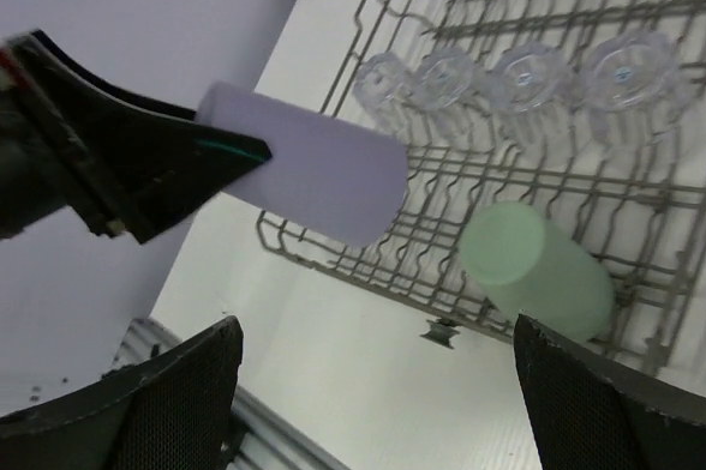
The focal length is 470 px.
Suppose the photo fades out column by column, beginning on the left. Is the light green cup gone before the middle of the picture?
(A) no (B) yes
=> A
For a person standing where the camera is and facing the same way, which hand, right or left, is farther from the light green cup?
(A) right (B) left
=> B
